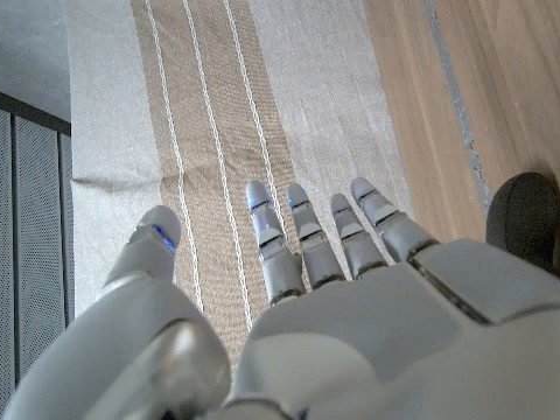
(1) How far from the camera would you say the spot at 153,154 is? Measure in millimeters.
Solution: 679 mm
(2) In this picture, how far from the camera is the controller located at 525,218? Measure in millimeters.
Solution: 163 mm
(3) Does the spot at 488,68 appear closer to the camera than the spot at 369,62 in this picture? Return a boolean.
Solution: true
